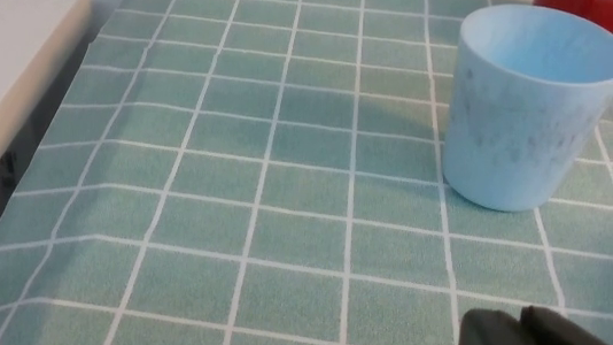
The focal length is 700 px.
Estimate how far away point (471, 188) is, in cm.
37.8
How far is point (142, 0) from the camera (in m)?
0.585
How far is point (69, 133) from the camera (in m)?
0.432
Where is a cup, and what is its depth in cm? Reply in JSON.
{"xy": [533, 94], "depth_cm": 32.4}
